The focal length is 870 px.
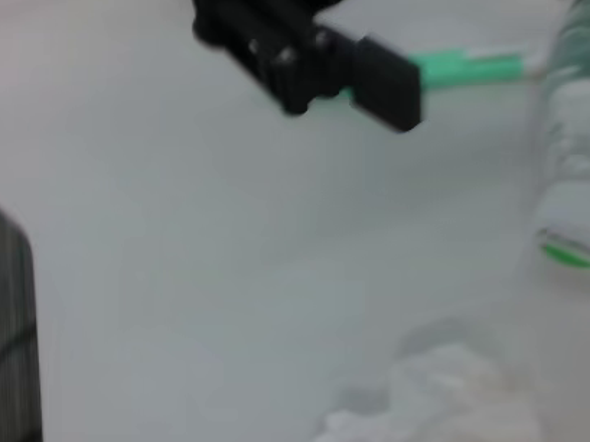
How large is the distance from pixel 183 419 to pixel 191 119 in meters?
0.157

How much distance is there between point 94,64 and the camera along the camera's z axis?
1.534 ft

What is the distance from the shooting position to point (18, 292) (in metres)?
1.110

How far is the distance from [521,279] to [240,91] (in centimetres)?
17.3

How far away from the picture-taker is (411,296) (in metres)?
0.334

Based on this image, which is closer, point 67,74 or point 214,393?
point 214,393

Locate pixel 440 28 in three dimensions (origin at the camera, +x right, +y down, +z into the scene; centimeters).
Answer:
(6.9, -9.2, 41.8)

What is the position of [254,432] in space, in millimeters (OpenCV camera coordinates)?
(-15, 77, 317)

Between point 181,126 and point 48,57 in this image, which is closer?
point 181,126

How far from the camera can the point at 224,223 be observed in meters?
0.380

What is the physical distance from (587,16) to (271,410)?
189 mm

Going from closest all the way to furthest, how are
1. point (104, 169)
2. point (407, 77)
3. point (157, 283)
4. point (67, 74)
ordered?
1. point (407, 77)
2. point (157, 283)
3. point (104, 169)
4. point (67, 74)

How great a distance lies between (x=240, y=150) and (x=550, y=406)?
0.601 feet

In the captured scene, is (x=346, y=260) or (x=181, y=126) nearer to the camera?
(x=346, y=260)

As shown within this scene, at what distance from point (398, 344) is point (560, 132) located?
0.099 meters

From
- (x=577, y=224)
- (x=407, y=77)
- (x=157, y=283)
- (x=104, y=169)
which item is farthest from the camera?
(x=104, y=169)

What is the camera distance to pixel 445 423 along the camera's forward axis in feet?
0.986

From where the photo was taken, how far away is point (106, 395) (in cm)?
34.3

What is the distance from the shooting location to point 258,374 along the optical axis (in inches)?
13.04

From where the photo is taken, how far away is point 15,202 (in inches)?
16.54

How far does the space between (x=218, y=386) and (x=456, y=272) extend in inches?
3.99

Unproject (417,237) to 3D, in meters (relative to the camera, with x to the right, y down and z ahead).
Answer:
(0.049, 0.007, 0.350)

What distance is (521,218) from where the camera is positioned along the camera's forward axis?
1.124 ft
